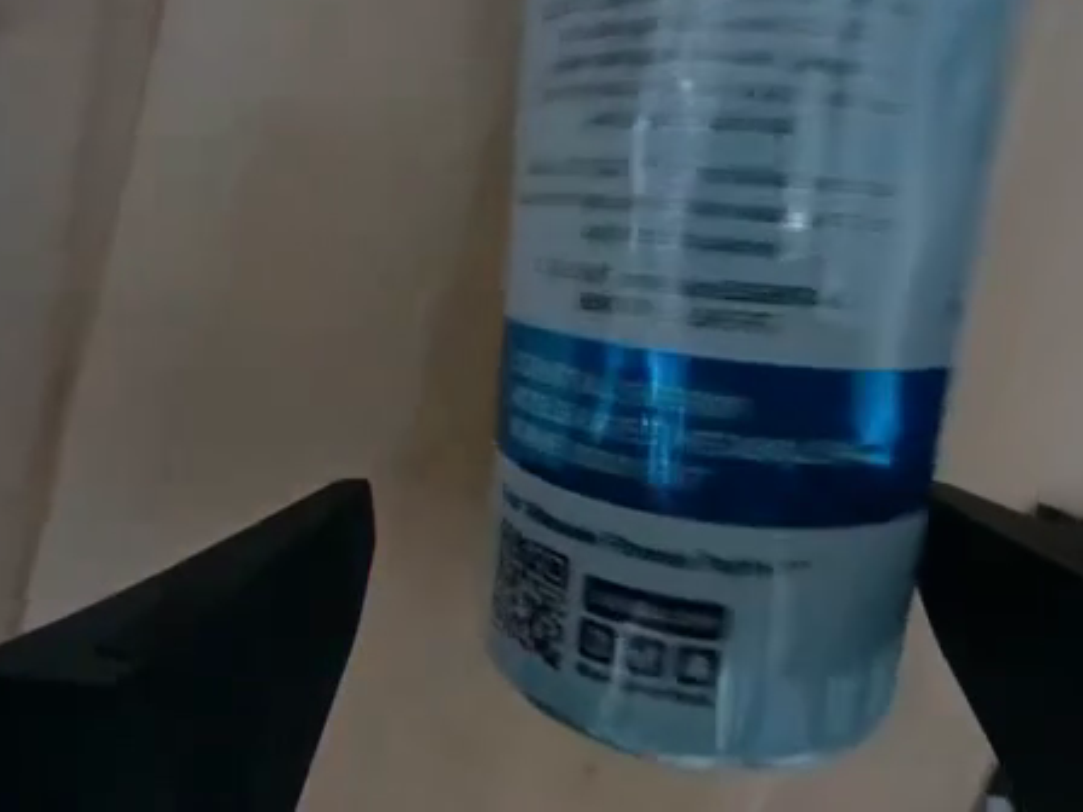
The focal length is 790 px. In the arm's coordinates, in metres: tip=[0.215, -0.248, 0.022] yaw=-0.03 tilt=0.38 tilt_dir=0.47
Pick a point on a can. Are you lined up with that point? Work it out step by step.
Can: pixel (765, 76)
Where the gripper would land: (658, 520)
Gap right in the picture ≈ -0.004 m
Gap up in the picture ≈ 0.053 m
Picture right, in the arm's axes = (cos(yaw), sin(yaw)) = (cos(-0.03), sin(-0.03)) = (1.000, -0.030)
Picture up, in the arm's axes = (-sin(yaw), cos(yaw)) = (0.030, 1.000)
Move = gap right × picture right + gap up × picture up = -0.004 × (1.000, -0.030) + 0.053 × (0.030, 1.000) = (-0.002, 0.053) m
Target = tip + move = (0.215, -0.248) + (-0.002, 0.053) = (0.213, -0.195) m
Length of the move = √((-0.002)² + 0.053²) = 0.053 m
Lined up (within 0.02 m)? 0.053 ≥ 0.02, so no
